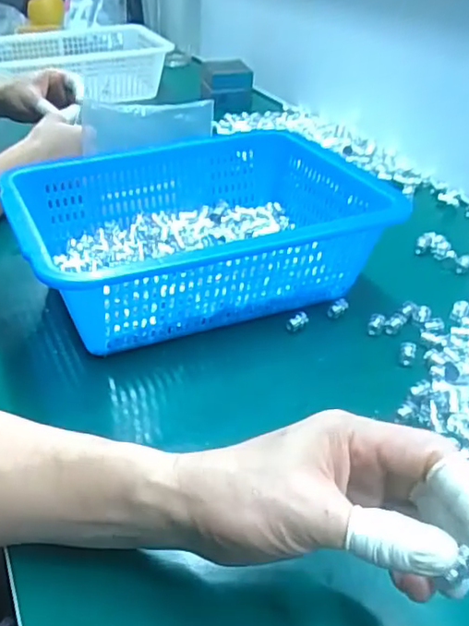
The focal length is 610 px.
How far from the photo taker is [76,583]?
1.060 ft

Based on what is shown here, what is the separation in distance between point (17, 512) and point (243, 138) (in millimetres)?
452

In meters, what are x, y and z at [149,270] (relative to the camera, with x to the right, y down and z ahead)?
(-0.060, -0.028, 0.421)

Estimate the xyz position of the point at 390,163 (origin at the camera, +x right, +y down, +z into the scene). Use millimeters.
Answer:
(192, -185, 831)

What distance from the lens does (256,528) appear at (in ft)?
0.854

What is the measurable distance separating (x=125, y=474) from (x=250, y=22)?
3.578ft

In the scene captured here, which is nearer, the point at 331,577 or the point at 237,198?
the point at 331,577

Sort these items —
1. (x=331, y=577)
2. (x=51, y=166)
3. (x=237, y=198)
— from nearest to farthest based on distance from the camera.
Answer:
(x=331, y=577)
(x=51, y=166)
(x=237, y=198)

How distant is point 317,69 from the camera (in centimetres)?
114.9

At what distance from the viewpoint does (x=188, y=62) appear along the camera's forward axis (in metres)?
1.334

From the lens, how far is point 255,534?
26.1 cm

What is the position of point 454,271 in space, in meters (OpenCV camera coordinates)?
(0.205, -0.036, 0.615)

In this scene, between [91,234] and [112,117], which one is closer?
[91,234]

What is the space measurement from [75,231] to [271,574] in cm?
39.6

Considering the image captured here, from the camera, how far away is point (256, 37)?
3.988 feet

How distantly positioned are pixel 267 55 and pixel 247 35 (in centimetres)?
5.2

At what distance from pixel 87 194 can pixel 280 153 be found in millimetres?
196

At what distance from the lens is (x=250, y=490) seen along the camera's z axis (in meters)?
0.266

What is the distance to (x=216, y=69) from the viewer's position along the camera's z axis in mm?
1111

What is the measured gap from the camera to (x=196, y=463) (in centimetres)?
28.7

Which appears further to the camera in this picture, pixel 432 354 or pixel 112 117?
pixel 112 117

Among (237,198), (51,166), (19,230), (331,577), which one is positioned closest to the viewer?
(331,577)

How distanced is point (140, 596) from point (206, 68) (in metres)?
0.992
